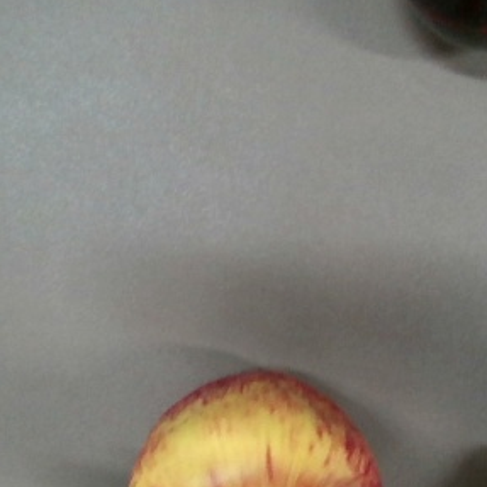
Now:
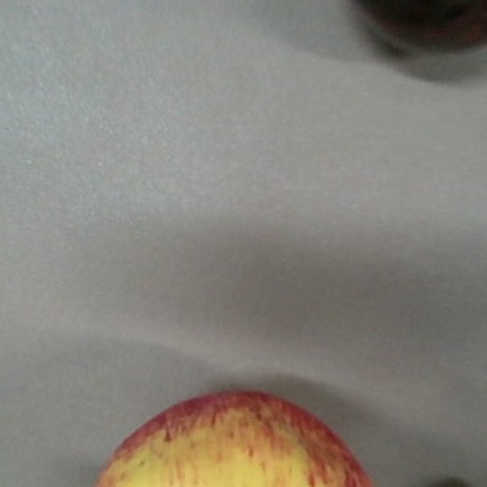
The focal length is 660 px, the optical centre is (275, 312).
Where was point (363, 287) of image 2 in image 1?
[409, 264]
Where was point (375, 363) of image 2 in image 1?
[418, 335]
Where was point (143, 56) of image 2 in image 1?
[213, 49]
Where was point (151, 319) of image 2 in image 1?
[213, 291]
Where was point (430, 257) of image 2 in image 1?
[470, 237]
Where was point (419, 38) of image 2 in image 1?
[471, 34]
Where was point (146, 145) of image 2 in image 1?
[213, 130]
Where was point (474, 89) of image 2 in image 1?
out of view
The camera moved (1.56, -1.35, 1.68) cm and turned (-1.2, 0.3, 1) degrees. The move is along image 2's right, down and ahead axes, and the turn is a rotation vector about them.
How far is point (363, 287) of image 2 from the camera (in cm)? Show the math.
In image 1: (409, 264)
Lens distortion: small
With the camera's turn undone = (409, 264) rotated by (1.2, -0.3, -1) degrees = (405, 248)
Parallax in x = 405 - 363 = 42 px
Pixels from centre = 405 - 275 = 130 px
Depth = (focal length * move right - pixels from centre * move ahead) / parallax = (660 * 1.56 - 130 * 1.68) / 42 = (1029.6 - 218.4) / 42 = 811.2 / 42 = 19.3 cm
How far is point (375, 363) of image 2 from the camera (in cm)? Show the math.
In image 1: (418, 335)
Lens distortion: small
With the camera's turn undone = (418, 335) rotated by (1.2, -0.3, -1) degrees = (415, 319)
Parallax in y = 319 - 363 = -44 px
Pixels from centre = 319 - 312 = 7 px
Depth = (focal length * move down - pixels from centre * move ahead) / parallax = (660 * (-1.35) - 7 * 1.68) / (-44) = (-891 - 11.76) / (-44) = -902.76 / (-44) = 20.5 cm
